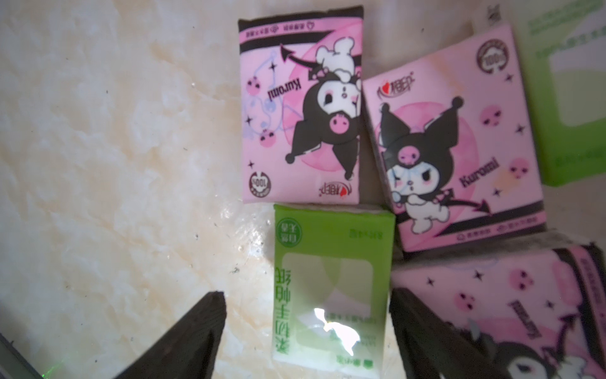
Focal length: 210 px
If the pink tissue pack located at (451, 133) is going to bump into the green pack located at (333, 246) by moving sideways, it has to move which way in the picture, right or left?
A: left B: right
-> A: left
If the pink tissue pack located at (451, 133) were shoved to the left across the picture, would it head toward the edge or the middle?
A: the edge B: the middle
-> B: the middle
